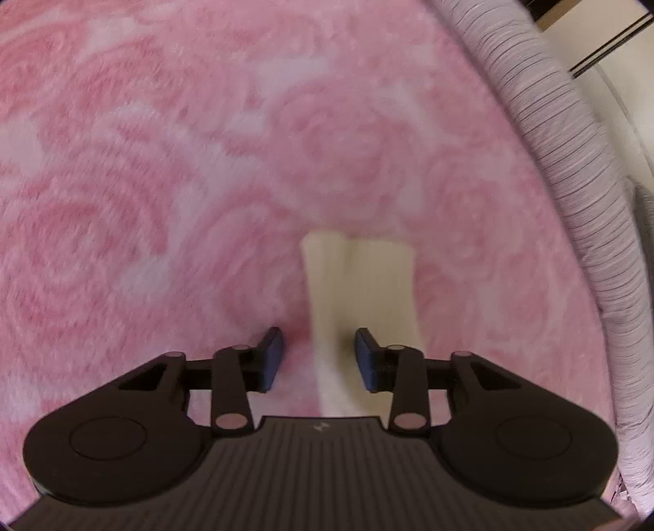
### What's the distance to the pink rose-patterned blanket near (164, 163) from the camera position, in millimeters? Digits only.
122

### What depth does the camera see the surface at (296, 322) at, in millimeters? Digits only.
139

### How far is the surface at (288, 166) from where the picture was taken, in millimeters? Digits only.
153

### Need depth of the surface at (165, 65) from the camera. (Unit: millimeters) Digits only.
129

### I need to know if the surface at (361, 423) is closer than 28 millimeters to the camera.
No.

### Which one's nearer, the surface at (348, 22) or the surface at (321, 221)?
surface at (321, 221)

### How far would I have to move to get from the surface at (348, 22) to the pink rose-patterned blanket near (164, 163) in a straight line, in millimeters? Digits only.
225

